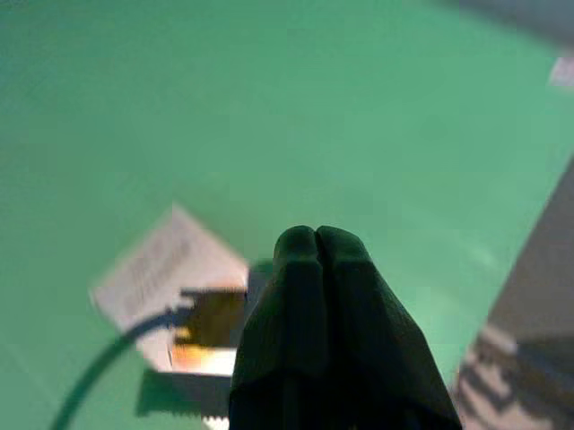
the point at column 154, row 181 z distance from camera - 18 centimetres
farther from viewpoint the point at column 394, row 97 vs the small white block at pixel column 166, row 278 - the point at column 394, row 97
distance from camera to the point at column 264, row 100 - 20 centimetres
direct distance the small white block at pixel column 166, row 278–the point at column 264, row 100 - 11 centimetres
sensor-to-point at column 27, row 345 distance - 15 centimetres
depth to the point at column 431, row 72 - 20 centimetres
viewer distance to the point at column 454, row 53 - 21 centimetres
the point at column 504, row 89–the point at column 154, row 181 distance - 19 centimetres
